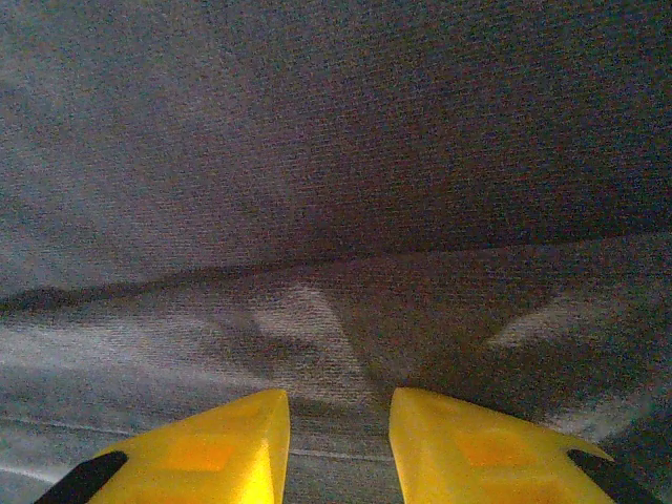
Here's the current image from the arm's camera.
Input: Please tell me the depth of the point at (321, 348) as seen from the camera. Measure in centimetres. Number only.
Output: 10.5
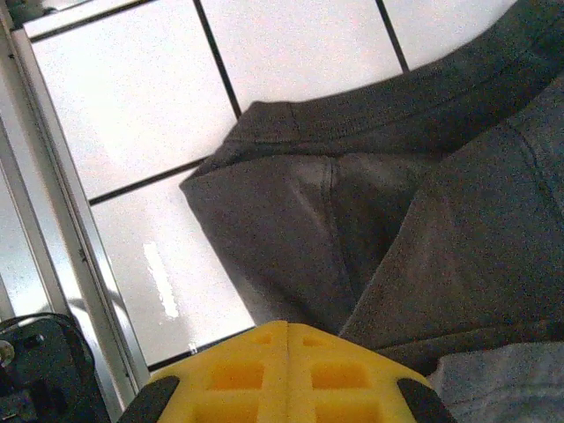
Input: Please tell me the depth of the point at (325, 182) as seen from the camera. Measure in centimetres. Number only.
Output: 18.6
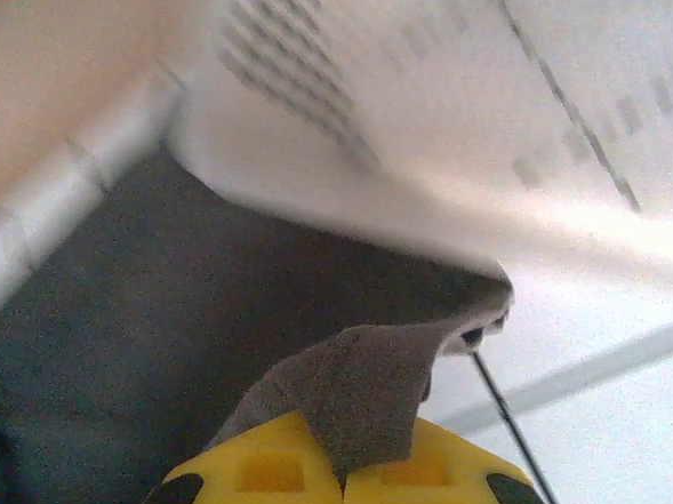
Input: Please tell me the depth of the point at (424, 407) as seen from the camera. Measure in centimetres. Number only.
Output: 24.2
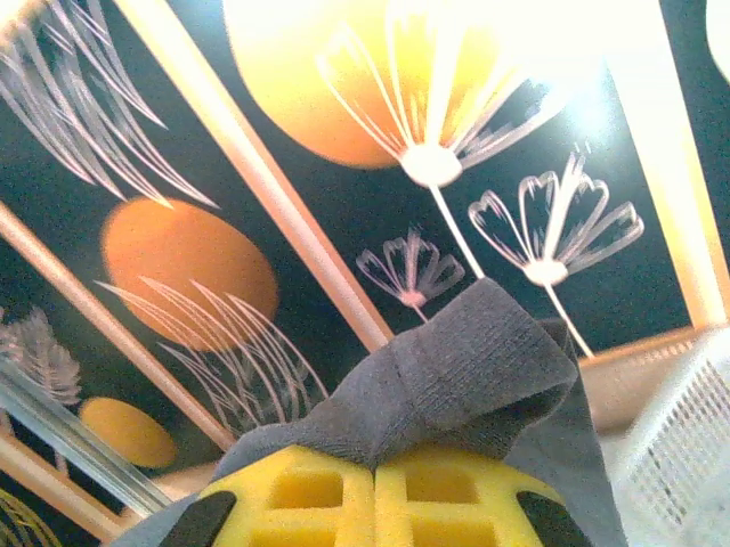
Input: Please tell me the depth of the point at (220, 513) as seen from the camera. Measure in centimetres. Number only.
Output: 5.8
